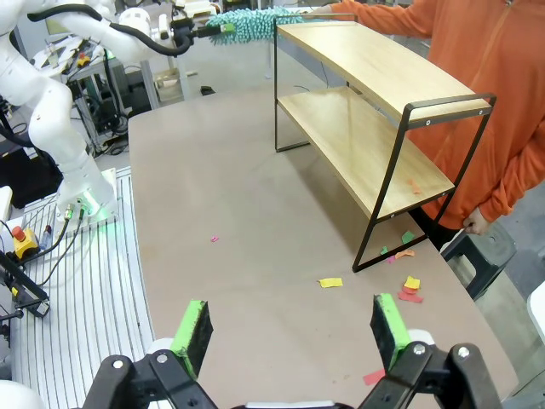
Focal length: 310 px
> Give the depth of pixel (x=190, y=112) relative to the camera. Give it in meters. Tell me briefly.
The distance between the lens and pixel (x=190, y=112) is 0.960 m.
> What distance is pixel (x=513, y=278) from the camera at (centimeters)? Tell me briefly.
Looking through the camera, pixel (x=513, y=278) is about 142.0 cm away.
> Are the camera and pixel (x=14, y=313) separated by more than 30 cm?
Yes.
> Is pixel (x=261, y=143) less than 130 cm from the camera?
Yes.
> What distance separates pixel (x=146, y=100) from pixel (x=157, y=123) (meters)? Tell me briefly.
Between pixel (x=146, y=100) and pixel (x=157, y=123), the distance is 1.615 m.
